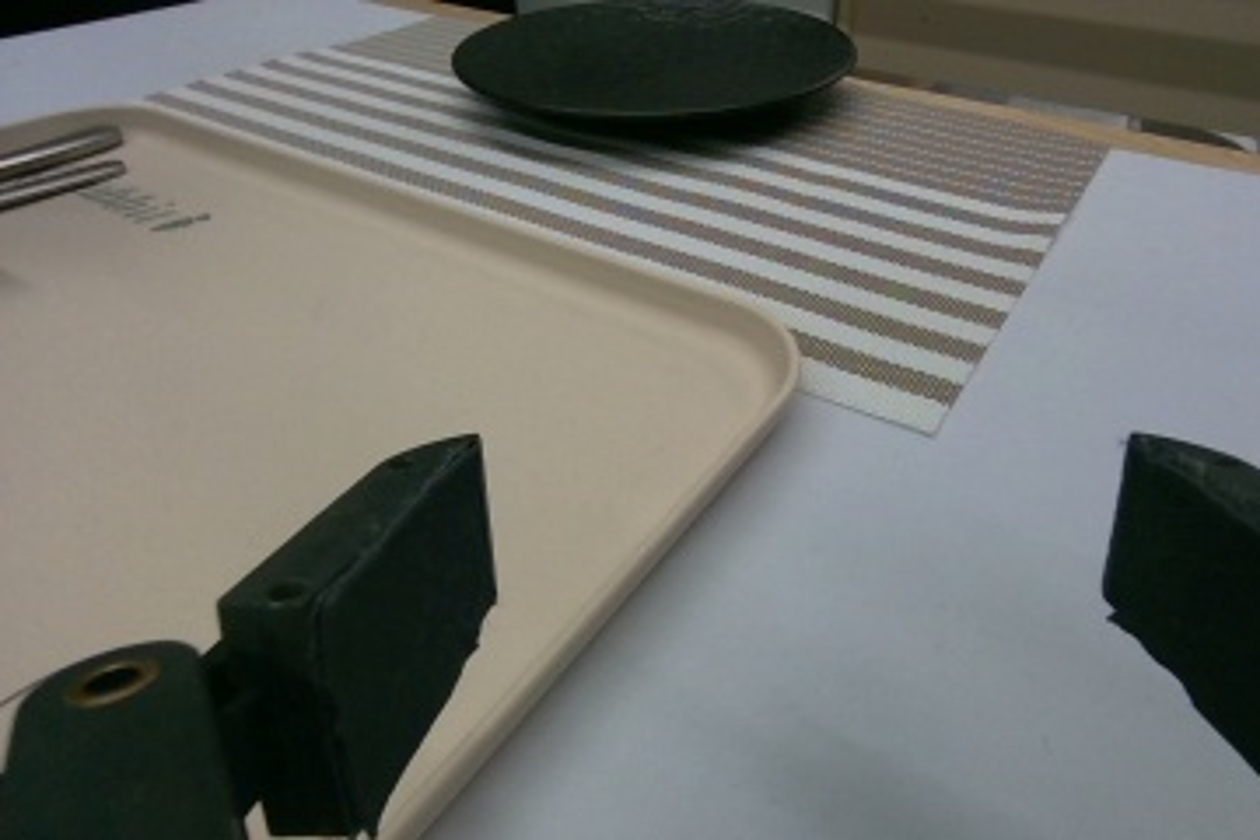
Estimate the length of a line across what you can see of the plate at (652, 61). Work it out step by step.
Real size ≈ 20.0 cm
Edge pixels: (453, 63), (855, 63)
Size in pixels = 855 - 453 = 402 px
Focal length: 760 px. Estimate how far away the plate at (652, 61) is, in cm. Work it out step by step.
Distance from the camera = focal length × real size / size in pixels = 760 × 20.0 / 402 = 37.8 cm
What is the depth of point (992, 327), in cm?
24.3
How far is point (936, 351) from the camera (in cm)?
23.3
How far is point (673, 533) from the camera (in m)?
0.164
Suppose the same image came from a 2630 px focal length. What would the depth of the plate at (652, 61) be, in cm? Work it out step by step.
Distance from the camera = focal length × real size / size in pixels = 2630 × 20.0 / 402 = 130.8 cm
